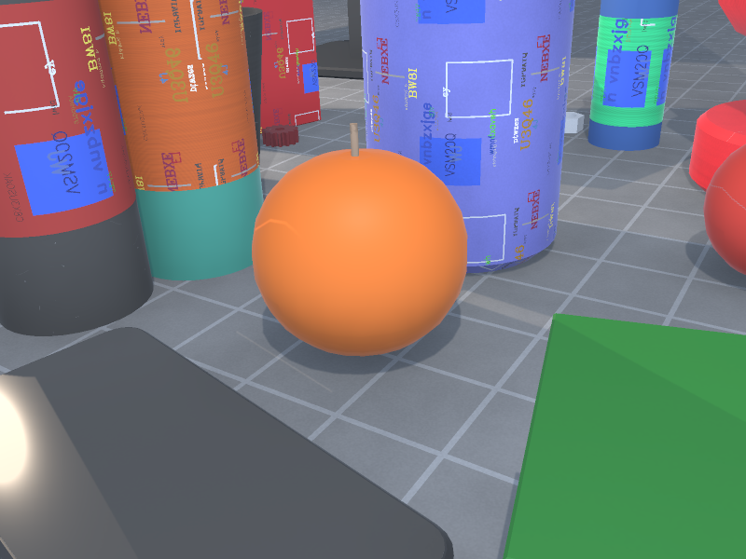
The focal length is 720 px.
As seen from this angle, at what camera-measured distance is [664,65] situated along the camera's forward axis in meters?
0.427

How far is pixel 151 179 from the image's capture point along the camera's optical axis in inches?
11.24

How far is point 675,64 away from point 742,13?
35.3 cm

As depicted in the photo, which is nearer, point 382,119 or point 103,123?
point 103,123

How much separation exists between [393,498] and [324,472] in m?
0.020

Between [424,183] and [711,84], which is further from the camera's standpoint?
[711,84]

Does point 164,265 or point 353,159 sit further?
point 164,265

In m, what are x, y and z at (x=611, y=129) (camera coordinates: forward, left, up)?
(0.445, -0.148, 0.093)

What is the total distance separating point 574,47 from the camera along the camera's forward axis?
80.1cm

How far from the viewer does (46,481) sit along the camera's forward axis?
0.601 feet

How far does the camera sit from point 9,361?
251 millimetres

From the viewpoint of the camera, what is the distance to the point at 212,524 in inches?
6.59

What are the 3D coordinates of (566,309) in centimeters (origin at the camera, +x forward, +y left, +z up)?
(26.9, -7.3, -1.1)

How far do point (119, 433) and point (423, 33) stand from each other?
0.168 m

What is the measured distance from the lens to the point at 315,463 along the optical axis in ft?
0.607

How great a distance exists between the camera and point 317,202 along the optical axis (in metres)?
0.212

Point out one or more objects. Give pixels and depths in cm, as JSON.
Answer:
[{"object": "gear", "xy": [280, 135], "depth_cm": 48.1}]

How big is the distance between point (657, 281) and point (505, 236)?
6.3 cm
